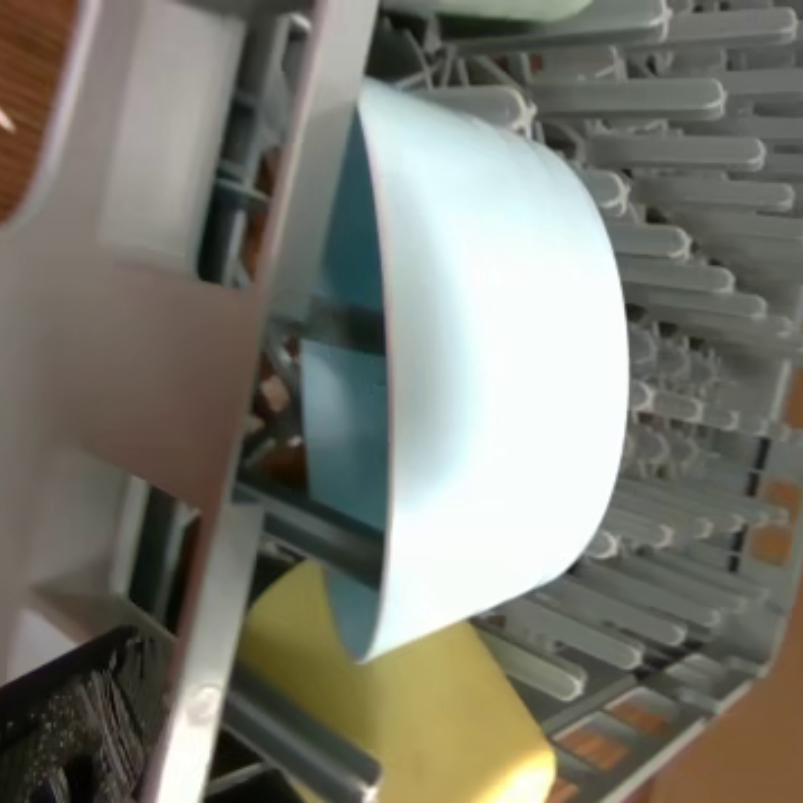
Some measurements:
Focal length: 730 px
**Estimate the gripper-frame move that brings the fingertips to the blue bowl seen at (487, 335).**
Left: 0.2 cm, up: 3.4 cm, forward: 3.2 cm

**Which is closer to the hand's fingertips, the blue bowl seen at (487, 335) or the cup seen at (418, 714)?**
The blue bowl

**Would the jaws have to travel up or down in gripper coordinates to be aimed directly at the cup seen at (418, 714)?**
Down

